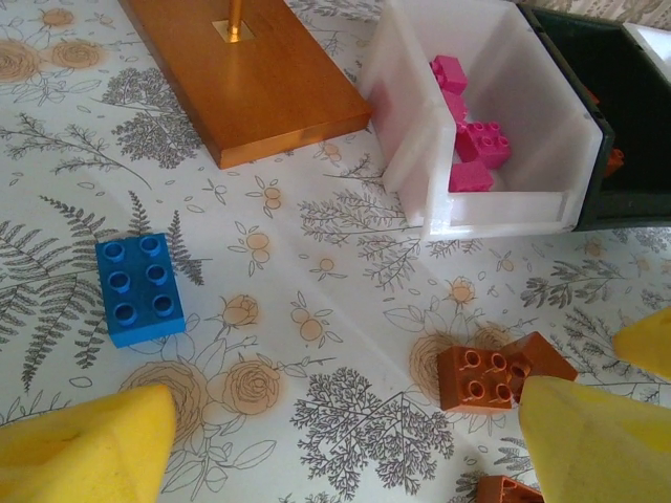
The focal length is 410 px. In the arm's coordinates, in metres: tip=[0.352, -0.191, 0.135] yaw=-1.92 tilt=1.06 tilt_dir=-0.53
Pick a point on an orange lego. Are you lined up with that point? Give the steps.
Orange lego: at (474, 377)
Going straight down, the gripper lands at: (273, 460)
Gap right in the image: about 0.101 m
Gap up in the image: about 0.039 m
Image right, in the arm's axes = (cos(yaw), sin(yaw)) = (cos(-1.92), sin(-1.92)) = (-0.342, -0.940)
Image up, in the arm's axes = (-sin(yaw), cos(yaw)) = (0.940, -0.342)
Move = gap right * image right + gap up * image up = 0.101 * (-0.342, -0.940) + 0.039 * (0.940, -0.342) = (0.002, -0.108) m
Goal = tip + move = (0.352, -0.191) + (0.002, -0.108) = (0.354, -0.299) m
Distance to move = sqrt(0.002^2 + (-0.108)^2) = 0.108 m
Lined up (within 0.02 m)? 0.108 >= 0.02, so no
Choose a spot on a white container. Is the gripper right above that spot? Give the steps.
White container: at (518, 89)
Going straight down, the gripper lands at: (273, 460)
Gap right in the image: about 0.158 m
Gap up in the image: about 0.249 m
Image right, in the arm's axes = (cos(yaw), sin(yaw)) = (cos(-1.92), sin(-1.92)) = (-0.342, -0.940)
Image up, in the arm's axes = (-sin(yaw), cos(yaw)) = (0.940, -0.342)
Move = gap right * image right + gap up * image up = 0.158 * (-0.342, -0.940) + 0.249 * (0.940, -0.342) = (0.180, -0.234) m
Goal = tip + move = (0.352, -0.191) + (0.180, -0.234) = (0.532, -0.425) m
Distance to move = sqrt(0.180^2 + (-0.234)^2) = 0.295 m
Lined up (within 0.02 m)? 0.295 >= 0.02, so no
